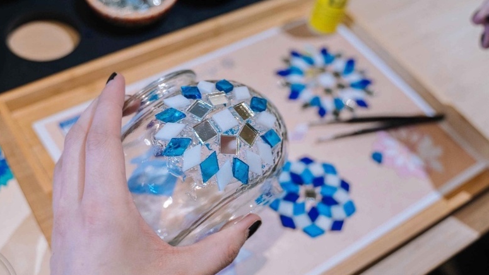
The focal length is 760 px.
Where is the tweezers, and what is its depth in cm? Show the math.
Position in the image: (382, 126)
Opposite edges: (310, 126), (444, 116)
Apparent span = √((444 - 310)² + (126 - 116)²) = 134 px
Actual span ≈ 12.1 cm
Distance from the camera = focal length · actual span / apparent span = 760 · 12.1 / 134 = 68.6 cm
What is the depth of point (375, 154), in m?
0.665
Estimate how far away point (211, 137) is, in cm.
52.7
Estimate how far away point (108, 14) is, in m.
0.693
